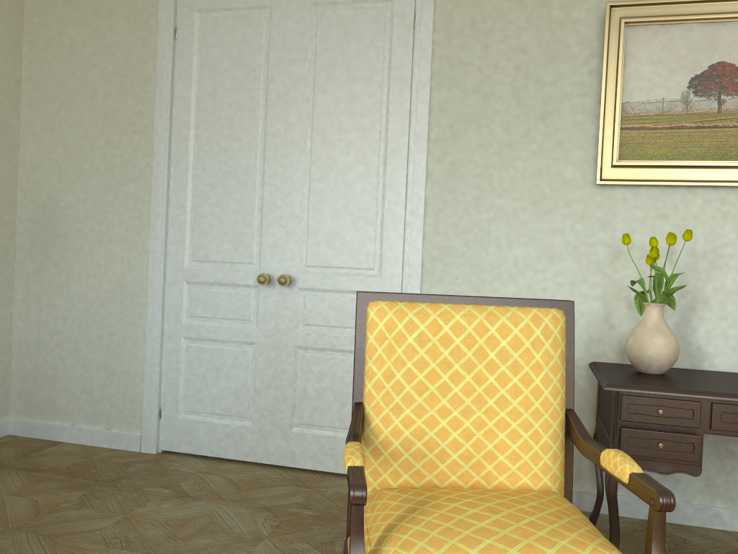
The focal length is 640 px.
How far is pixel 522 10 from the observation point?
10.6 ft

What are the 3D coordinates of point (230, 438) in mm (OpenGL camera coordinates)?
(-791, -924, -3664)

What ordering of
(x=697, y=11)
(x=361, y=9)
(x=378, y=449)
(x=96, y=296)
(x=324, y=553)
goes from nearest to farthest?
(x=378, y=449)
(x=324, y=553)
(x=697, y=11)
(x=361, y=9)
(x=96, y=296)

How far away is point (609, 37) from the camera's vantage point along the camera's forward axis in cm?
309

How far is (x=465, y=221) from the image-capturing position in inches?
131

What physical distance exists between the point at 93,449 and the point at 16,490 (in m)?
0.71

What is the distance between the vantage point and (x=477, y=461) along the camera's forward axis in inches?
72.3

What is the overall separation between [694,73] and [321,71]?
6.15ft

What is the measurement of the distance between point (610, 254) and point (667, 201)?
36 centimetres

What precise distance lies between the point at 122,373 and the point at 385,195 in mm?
1911

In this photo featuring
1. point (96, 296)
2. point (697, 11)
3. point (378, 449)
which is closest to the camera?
point (378, 449)

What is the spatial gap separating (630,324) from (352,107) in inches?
72.1

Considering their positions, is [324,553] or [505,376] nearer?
[505,376]

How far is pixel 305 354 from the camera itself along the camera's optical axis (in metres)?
3.56

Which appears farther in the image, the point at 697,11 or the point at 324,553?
the point at 697,11

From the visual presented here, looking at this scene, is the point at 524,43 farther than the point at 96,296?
No

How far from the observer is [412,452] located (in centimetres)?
182

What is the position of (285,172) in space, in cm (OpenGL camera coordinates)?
(-47, 58, -357)

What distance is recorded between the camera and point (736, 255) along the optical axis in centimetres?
301

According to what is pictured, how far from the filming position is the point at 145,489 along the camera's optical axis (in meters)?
3.19

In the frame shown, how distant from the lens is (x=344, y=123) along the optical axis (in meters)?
3.49

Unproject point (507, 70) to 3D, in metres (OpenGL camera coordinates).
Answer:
(0.71, 1.05, -3.26)

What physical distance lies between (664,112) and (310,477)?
259cm
